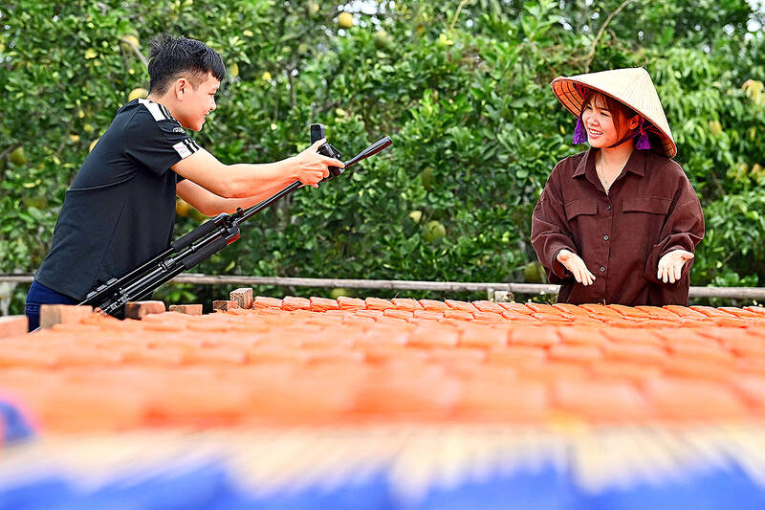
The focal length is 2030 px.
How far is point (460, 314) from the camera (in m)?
5.571
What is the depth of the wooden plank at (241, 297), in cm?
583.9
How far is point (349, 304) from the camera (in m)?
5.854
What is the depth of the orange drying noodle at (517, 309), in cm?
577.6
